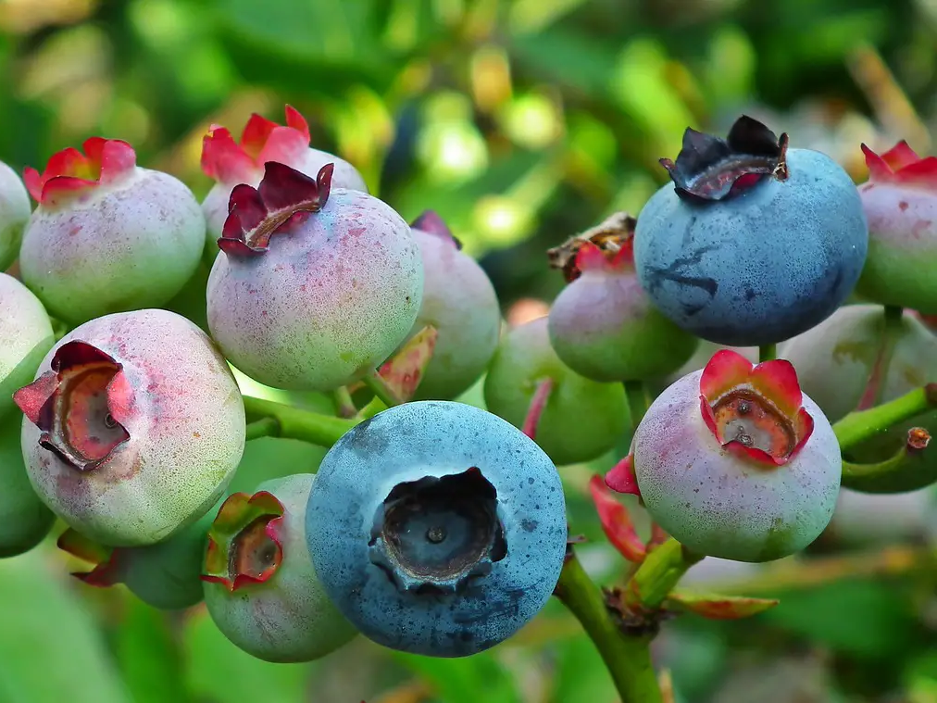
Let me know whether the ripe blue blueberry seen at <436, 529> exceeds 30 mm in width. No.
Compute the depth of the blueberry calyx crown seen at <438, 533> in camera coordinates. Around 102 mm.
How wide should I open the fingers to get around the green stem seen at <609, 635>? Around 2 mm.
